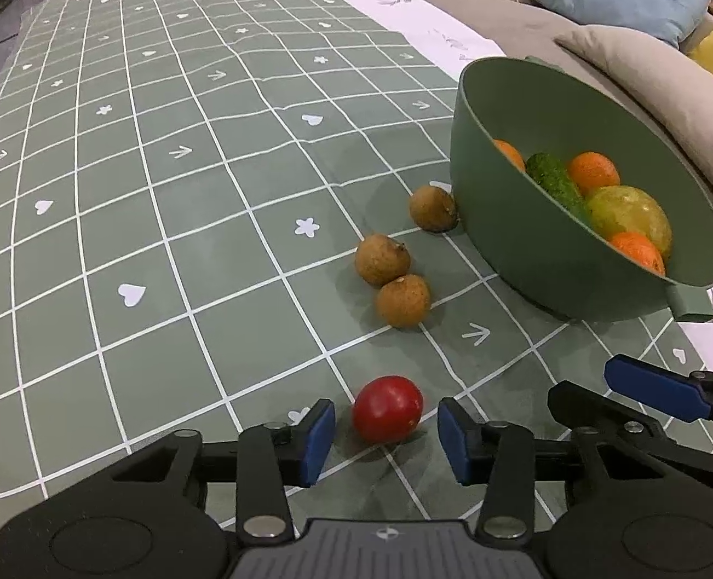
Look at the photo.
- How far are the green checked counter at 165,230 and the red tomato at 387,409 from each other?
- 15.2 cm
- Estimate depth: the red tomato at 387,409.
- 15.4 cm
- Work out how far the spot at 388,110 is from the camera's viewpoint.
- 30.4 cm
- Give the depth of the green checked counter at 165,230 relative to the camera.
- 20.7 cm
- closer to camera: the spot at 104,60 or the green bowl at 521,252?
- The green bowl at 521,252
